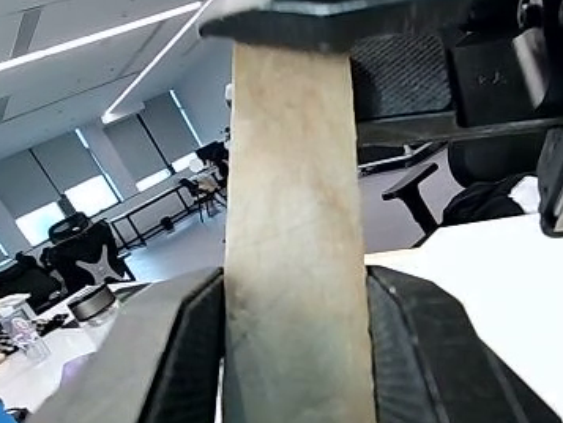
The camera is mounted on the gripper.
Question: Along the viewing direction, how far away is point 448,374 (millimetres)? Reply in plain English.
Answer: It's 60 millimeters away.

Question: How far away does point 305,352 sit from the point where this was shot (millimetres)? Reply in plain English.
Answer: Point 305,352 sits about 85 millimeters away.

Question: Find out if point 338,100 is farther than 40 millimeters from the camera
Yes or no?
Answer: Yes

Question: Point 350,229 or point 413,117, which one's closer? Reply in plain English.
Answer: That's point 350,229.

Question: Camera distance of point 180,373 (millimetres)? Reply in plain English.
Answer: The camera is 65 millimeters from point 180,373.

Question: How far is point 448,374 from point 413,117 (millimetres)? Reply in plain English.
Answer: That's roughly 94 millimeters.

Question: Camera-to-point 469,86 range (millimetres)? Reply in plain English.
Answer: The camera is 138 millimeters from point 469,86.

